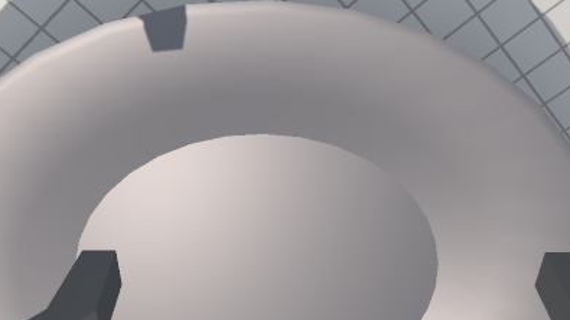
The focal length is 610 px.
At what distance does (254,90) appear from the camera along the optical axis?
0.163 meters

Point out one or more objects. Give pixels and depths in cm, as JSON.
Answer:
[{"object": "plate", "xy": [256, 216], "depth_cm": 19.5}]

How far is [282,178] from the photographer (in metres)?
0.187

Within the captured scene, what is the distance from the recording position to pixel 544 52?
0.172 m

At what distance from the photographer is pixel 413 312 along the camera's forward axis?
0.731 feet

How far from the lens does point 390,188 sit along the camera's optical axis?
191 mm

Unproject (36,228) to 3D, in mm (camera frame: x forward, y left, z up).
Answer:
(188, 76, -21)

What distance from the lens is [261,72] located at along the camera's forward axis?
0.515 ft

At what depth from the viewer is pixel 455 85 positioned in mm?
155

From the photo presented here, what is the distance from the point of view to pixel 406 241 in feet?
0.668

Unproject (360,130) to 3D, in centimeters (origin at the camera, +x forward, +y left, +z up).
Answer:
(17.5, -2.2, 0.9)
